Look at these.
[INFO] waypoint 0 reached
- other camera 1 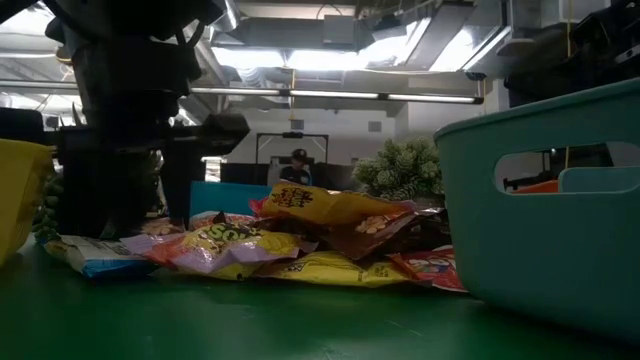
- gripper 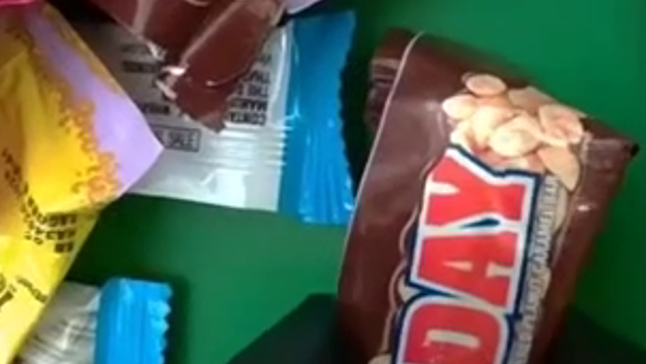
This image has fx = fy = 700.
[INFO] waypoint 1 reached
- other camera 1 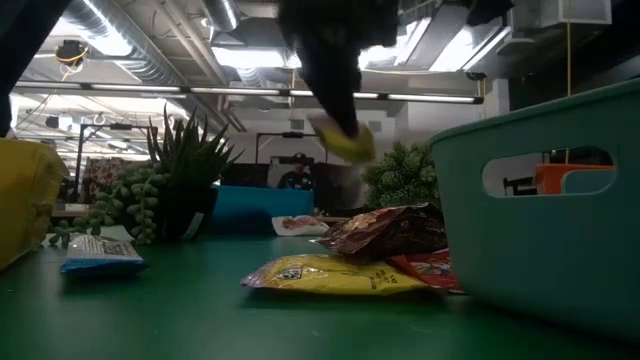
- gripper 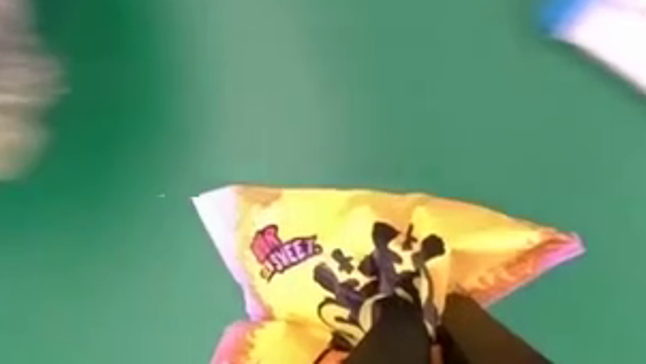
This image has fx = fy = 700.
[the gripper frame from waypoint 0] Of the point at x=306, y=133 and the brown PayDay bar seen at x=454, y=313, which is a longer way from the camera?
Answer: the point at x=306, y=133
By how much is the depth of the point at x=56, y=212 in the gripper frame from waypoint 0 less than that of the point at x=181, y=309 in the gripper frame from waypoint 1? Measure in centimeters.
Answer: 10.9 centimetres
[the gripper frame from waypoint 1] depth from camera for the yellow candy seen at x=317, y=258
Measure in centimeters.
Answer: 10.7 centimetres
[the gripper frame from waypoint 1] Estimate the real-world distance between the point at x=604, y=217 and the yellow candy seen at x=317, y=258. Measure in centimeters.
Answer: 13.2 centimetres
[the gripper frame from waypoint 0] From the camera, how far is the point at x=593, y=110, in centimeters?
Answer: 10.3 centimetres
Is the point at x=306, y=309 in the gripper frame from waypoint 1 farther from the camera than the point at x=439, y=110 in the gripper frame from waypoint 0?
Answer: yes
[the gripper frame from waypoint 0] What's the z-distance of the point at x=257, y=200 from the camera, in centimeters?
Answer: 11.5 centimetres
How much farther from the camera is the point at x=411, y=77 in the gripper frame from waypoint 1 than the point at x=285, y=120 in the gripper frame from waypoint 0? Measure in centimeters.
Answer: 10.2 centimetres
